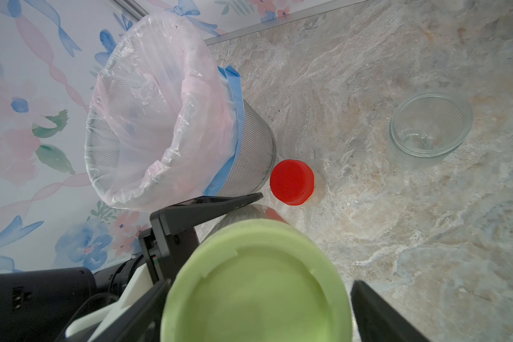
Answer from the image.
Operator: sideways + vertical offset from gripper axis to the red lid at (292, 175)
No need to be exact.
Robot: 4 cm right / 5 cm down
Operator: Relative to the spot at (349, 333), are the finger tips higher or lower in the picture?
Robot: Higher
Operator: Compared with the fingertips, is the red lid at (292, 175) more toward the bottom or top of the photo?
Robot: Top
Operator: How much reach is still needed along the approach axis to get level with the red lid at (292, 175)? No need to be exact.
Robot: Around 22 cm
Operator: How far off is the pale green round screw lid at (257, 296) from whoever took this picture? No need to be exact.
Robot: Around 8 cm
